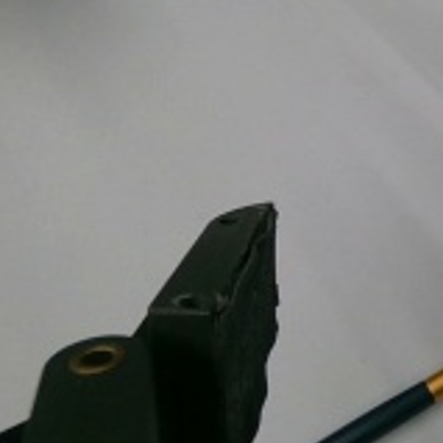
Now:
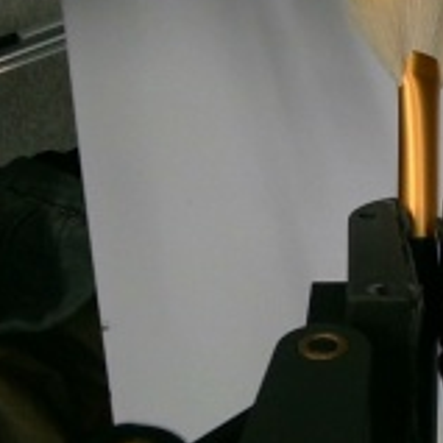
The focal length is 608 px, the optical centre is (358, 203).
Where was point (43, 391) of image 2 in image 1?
out of view
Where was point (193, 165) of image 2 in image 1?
out of view
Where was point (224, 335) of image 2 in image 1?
out of view
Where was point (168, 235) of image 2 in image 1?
out of view
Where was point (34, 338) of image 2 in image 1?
out of view
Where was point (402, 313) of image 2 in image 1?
on the gripper
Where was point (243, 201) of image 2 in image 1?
out of view
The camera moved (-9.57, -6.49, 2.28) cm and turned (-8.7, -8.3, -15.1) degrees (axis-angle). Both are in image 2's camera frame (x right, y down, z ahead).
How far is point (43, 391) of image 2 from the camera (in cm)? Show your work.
In image 1: out of view, so can't triangulate
Depth by eye ≈ 32.1 cm
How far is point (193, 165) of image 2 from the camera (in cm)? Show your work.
In image 1: out of view, so can't triangulate
Depth by eye ≈ 25.6 cm
